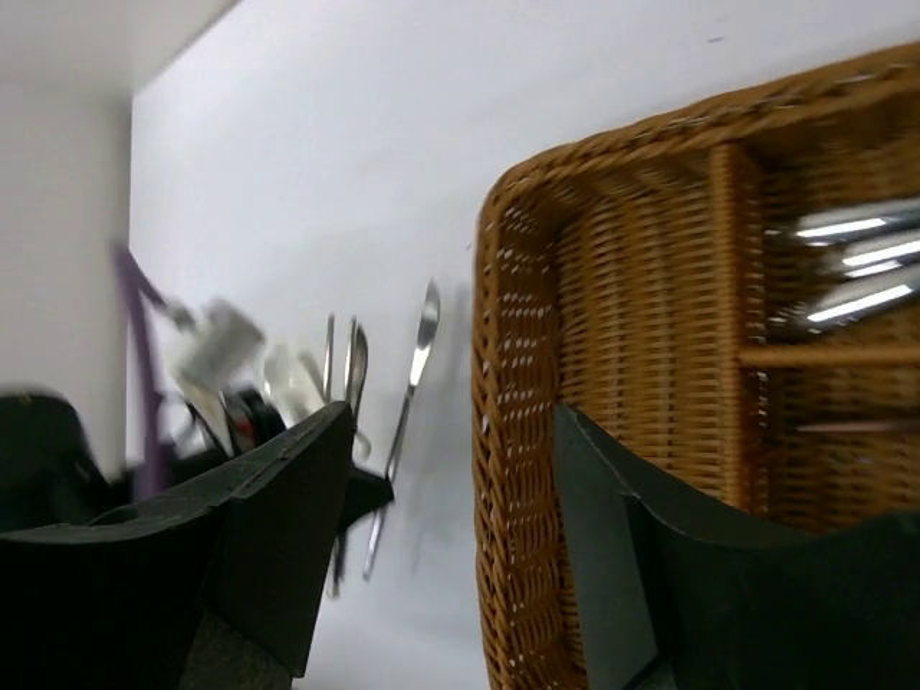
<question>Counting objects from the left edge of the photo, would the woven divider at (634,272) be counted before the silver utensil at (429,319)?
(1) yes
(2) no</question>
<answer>2</answer>
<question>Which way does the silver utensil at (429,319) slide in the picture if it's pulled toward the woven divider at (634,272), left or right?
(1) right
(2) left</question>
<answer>1</answer>
